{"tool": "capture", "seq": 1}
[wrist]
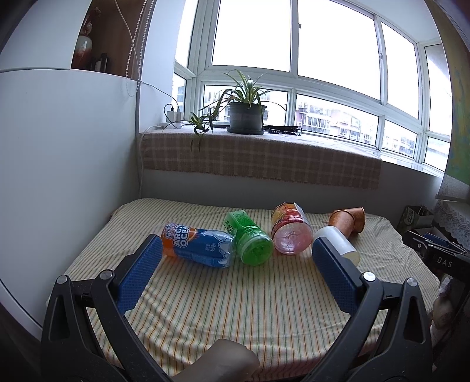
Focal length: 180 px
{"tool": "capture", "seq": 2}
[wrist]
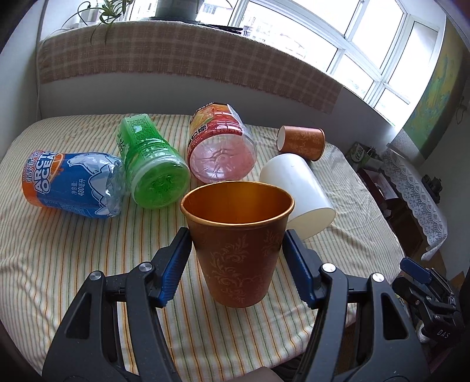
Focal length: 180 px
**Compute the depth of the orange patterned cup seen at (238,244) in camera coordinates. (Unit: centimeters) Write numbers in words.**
Nine centimetres.

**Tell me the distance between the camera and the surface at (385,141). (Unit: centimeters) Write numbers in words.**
Seventy-seven centimetres.

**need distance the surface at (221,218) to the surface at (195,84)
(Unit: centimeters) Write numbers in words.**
Thirty-seven centimetres.

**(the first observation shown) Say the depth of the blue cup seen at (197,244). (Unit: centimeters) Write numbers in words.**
Twenty-eight centimetres.

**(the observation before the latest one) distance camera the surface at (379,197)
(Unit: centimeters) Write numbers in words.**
Fifty-nine centimetres.

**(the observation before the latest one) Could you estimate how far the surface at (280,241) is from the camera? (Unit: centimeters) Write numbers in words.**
Thirty-three centimetres.

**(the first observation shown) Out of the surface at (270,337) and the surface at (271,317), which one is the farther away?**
The surface at (271,317).

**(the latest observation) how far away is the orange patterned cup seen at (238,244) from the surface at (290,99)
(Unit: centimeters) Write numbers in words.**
Fifty-one centimetres.

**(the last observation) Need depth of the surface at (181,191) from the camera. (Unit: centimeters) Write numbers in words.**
Nineteen centimetres.

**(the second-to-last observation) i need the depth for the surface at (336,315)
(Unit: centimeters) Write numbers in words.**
Twenty centimetres.

